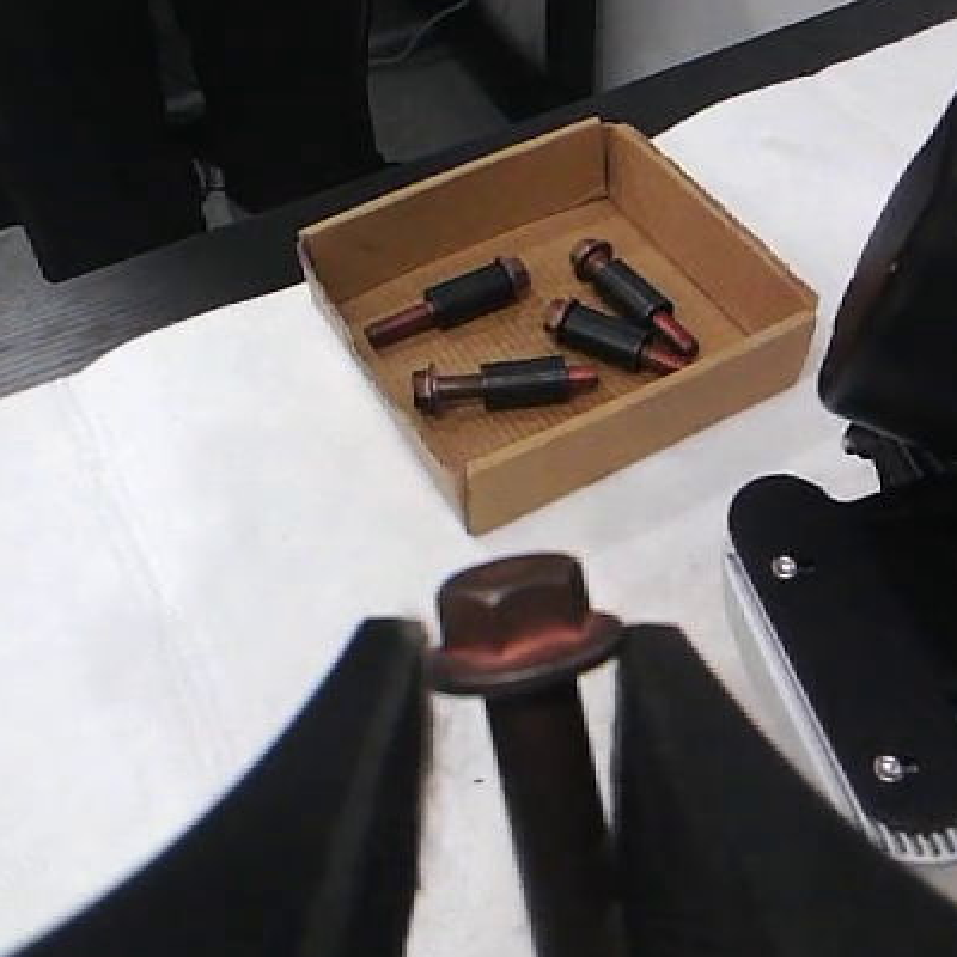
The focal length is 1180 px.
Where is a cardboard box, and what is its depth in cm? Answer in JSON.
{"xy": [625, 443], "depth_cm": 43.4}
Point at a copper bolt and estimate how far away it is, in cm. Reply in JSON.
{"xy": [510, 628], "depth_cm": 11.8}
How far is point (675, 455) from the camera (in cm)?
45.1
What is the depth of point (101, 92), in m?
0.900
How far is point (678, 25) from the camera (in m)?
1.391
